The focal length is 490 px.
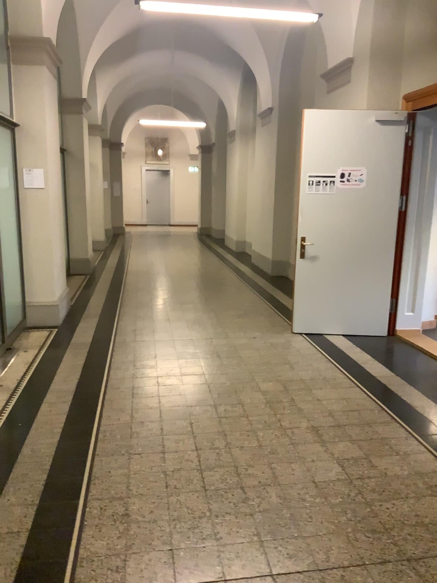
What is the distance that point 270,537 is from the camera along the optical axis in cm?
220

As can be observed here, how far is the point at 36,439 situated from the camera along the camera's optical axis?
118 inches

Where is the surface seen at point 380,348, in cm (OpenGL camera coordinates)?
(163, -63, -486)

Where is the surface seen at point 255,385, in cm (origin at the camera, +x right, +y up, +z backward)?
(30, -81, -392)

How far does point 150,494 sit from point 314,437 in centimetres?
115

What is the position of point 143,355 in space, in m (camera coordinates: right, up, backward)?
(-0.69, -0.66, -4.55)

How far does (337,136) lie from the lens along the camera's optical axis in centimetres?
496

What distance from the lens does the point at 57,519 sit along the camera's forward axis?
2.29 m

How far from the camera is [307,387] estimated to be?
12.8 ft

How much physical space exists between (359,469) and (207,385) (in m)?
1.48

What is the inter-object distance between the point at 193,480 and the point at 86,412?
1101 millimetres

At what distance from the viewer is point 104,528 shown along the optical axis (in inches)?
88.1

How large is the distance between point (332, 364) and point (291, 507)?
2.14 meters

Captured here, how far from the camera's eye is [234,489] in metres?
2.54

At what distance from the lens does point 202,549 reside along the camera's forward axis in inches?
83.8

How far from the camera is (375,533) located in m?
2.24

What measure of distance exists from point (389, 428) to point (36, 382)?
268 cm
